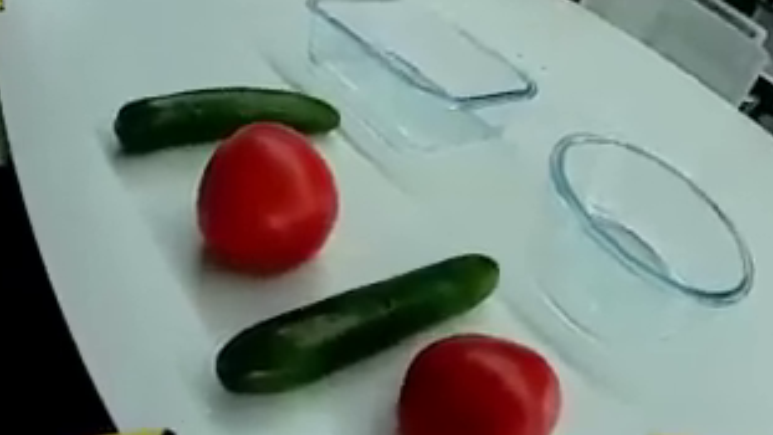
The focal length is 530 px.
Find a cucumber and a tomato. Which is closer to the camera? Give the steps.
Cucumber: pixel (306, 344), depth ≈ 20.6 cm
Tomato: pixel (267, 190), depth ≈ 23.1 cm
Depths: 20.6 < 23.1
Closer to the camera: cucumber
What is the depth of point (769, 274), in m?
0.449
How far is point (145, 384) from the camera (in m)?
0.192
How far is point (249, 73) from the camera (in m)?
0.417
